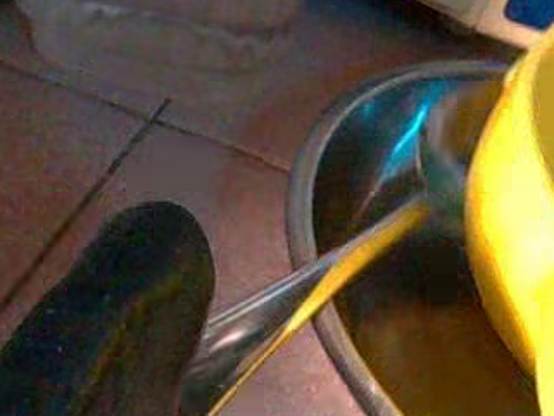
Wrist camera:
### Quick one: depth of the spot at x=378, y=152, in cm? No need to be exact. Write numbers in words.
twenty centimetres

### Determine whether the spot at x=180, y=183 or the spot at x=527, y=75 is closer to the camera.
the spot at x=527, y=75

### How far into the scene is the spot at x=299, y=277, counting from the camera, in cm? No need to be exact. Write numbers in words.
fourteen centimetres

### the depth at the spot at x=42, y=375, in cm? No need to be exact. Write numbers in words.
seven centimetres

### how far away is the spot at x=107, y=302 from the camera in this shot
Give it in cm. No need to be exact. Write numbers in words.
eight centimetres

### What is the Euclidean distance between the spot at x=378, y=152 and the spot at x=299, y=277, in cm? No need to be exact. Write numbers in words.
seven centimetres

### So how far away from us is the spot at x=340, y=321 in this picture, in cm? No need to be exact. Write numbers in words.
fourteen centimetres

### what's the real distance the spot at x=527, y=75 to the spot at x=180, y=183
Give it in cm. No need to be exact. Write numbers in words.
ten centimetres

